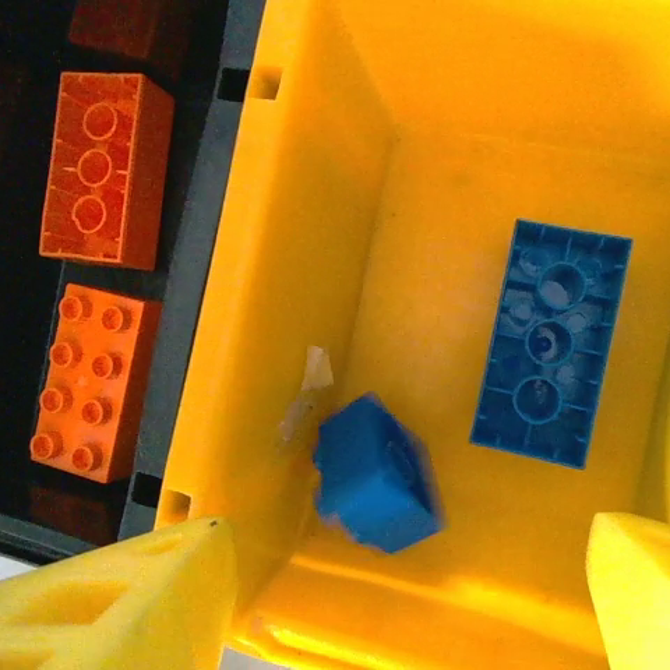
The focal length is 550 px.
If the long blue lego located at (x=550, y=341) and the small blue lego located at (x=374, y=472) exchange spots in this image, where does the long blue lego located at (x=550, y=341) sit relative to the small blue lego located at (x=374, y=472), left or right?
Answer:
left
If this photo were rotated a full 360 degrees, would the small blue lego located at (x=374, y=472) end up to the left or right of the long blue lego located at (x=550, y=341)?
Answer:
left
